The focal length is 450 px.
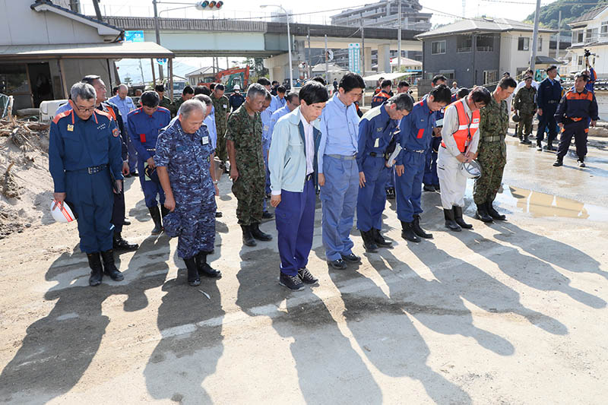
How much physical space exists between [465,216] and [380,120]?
8.20 ft

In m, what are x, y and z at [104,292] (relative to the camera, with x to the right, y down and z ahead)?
(-1.94, 0.88, 4.34)

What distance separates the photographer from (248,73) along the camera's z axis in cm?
3166

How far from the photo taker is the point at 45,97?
18.1m

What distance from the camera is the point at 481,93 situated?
5.42m

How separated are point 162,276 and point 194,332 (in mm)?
1364

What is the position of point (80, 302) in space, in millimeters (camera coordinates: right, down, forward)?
(-2058, 926, 4125)

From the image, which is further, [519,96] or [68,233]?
[519,96]

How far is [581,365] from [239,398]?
90.3 inches

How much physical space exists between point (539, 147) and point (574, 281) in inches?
329

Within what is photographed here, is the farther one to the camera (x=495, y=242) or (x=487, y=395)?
(x=495, y=242)

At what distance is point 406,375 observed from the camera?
2.95 metres

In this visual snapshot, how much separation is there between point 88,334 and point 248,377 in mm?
1477

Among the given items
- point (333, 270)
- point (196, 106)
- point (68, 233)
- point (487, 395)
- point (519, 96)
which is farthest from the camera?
point (519, 96)

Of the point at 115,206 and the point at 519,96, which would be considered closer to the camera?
the point at 115,206

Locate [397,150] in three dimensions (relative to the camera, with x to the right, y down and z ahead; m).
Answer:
(1.07, -0.59, 5.11)

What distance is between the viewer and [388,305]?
3.97 metres

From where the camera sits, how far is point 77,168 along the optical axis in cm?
426

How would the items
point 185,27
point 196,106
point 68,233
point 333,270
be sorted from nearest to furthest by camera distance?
point 196,106
point 333,270
point 68,233
point 185,27

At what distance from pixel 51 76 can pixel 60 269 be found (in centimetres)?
1637

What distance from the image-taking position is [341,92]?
461 cm

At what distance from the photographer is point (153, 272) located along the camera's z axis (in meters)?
4.84

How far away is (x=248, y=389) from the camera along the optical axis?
9.34 feet
